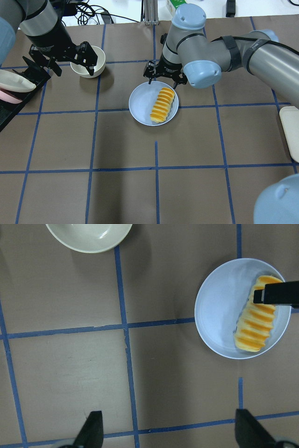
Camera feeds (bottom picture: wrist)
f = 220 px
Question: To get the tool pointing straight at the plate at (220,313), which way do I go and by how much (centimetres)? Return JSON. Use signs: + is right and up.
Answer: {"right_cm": 13.0, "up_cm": 7.4}

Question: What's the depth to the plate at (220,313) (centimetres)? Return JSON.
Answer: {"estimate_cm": 45.1}

